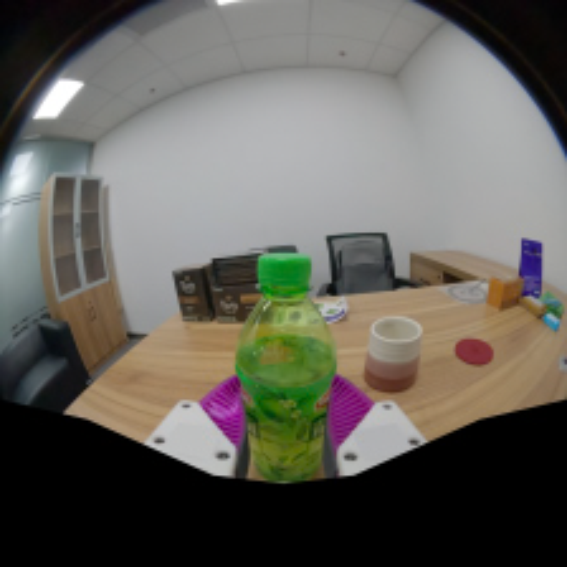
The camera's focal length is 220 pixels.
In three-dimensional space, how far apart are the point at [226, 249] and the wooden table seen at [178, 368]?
about 143.2 centimeters
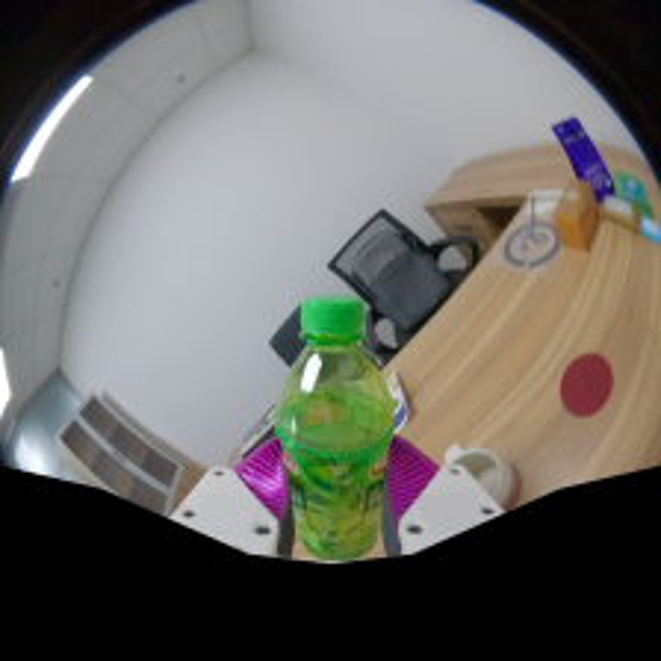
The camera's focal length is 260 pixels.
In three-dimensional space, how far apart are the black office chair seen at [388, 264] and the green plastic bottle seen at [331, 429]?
about 106.9 centimeters
